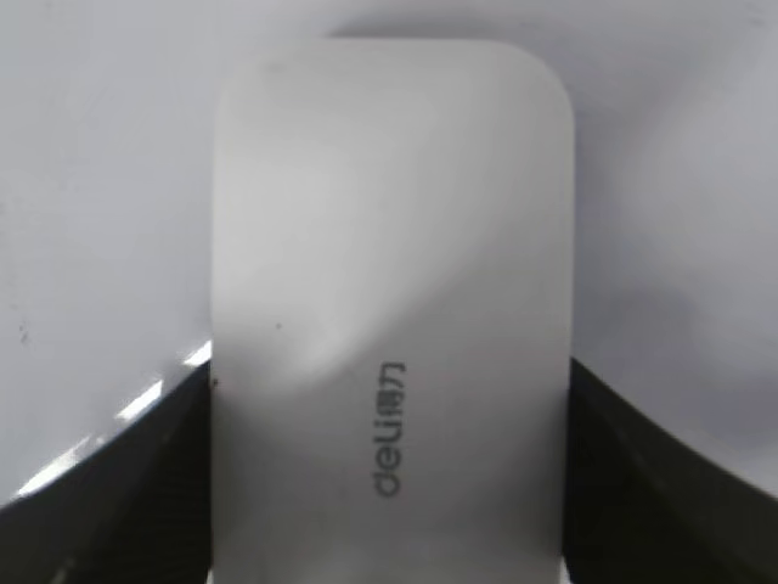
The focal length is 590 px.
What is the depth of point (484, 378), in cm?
10.4
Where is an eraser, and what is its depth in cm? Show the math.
Position in the image: (389, 305)
Edge pixels: (212, 310), (571, 315)
Size in the image = √((571 - 212)² + (315 - 310)²) = 359 px
Actual size ≈ 6.2 cm
Distance from the camera = focal length × actual size / size in the image = 590 × 6.2 / 359 = 10.2 cm
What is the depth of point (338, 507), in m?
0.103
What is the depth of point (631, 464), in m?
0.080
